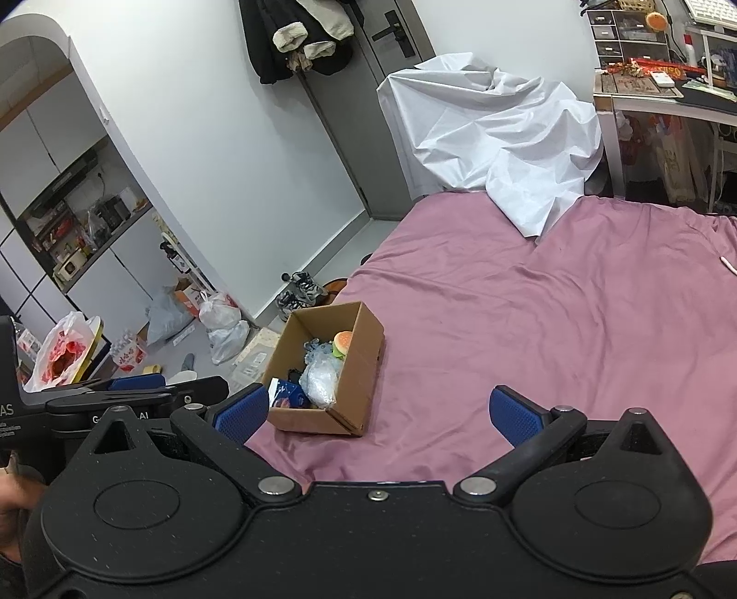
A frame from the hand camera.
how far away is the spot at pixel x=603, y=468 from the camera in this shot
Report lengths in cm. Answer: Around 5.3 centimeters.
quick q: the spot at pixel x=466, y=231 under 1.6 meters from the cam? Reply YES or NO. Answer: YES.
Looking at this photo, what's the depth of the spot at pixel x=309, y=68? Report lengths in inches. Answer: Somewhere near 49.4 inches.
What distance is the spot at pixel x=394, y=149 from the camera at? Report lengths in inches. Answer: The spot at pixel x=394, y=149 sits about 62.2 inches away.
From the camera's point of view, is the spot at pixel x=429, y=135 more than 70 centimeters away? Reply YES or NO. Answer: YES.
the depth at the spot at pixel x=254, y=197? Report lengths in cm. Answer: It's roughly 153.3 centimeters from the lens.
